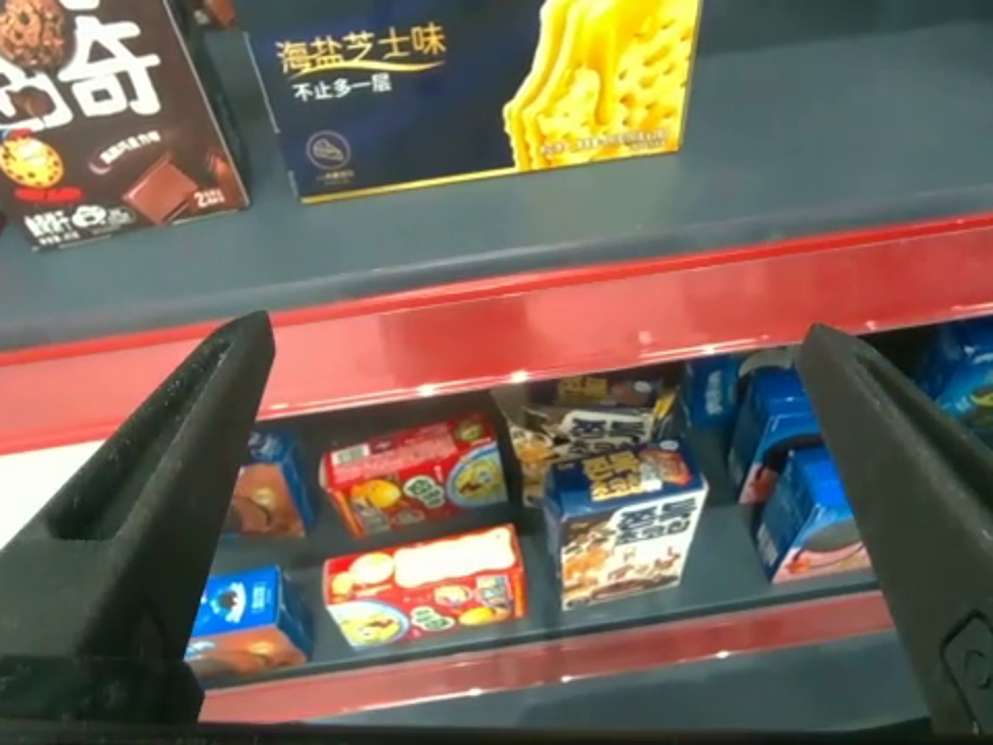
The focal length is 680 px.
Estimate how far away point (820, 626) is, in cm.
56.4
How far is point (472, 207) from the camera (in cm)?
27.3
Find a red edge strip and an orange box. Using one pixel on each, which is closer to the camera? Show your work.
Red edge strip: at (526, 328), depth: about 25.8 cm
Orange box: at (425, 588), depth: about 49.7 cm
Comparison: 25.8 < 49.7
Answer: red edge strip
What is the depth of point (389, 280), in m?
0.25
